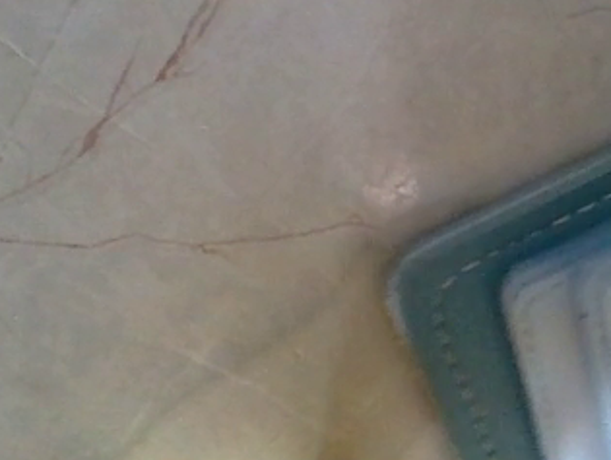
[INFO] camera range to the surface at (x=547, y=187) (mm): 76
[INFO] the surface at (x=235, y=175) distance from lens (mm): 67
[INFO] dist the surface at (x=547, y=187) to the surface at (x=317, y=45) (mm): 29
